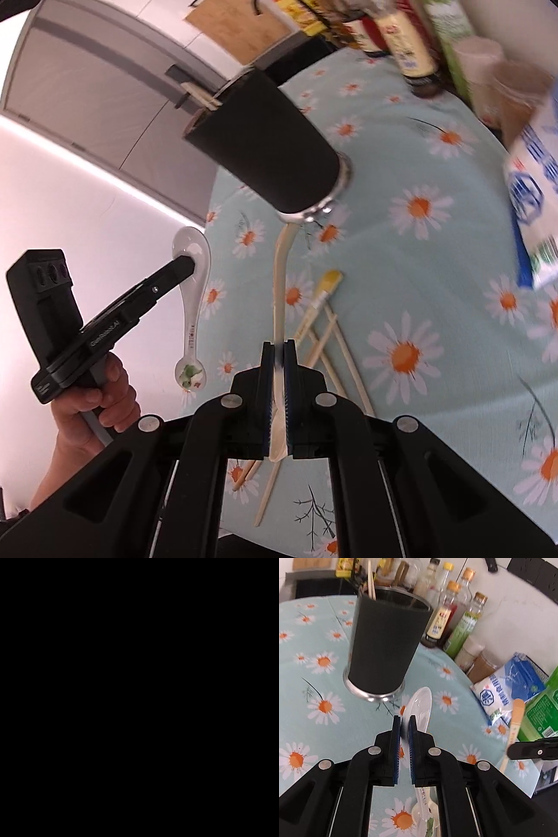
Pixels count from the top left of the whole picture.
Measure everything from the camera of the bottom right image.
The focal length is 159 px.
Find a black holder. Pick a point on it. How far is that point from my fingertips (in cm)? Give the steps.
Where the fingertips would meet: at (405, 722), depth ≈ 13.1 cm
Black holder: at (387, 648), depth ≈ 20.0 cm
Ahead = object depth − fingertip depth = 20.0 − 13.1 = 6.9 cm
Right of the fingertips ≈ -2.4 cm
Down from the fingertips ≈ -7.7 cm
Straight-line distance = √(ahead² + right² + down²) = √(6.9² + (-2.4)² + (-7.7)²) = 10.6 cm
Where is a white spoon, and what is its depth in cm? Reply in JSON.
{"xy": [421, 704], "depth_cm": 14.9}
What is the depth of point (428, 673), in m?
0.365
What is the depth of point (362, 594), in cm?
16.6
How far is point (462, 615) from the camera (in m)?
0.387
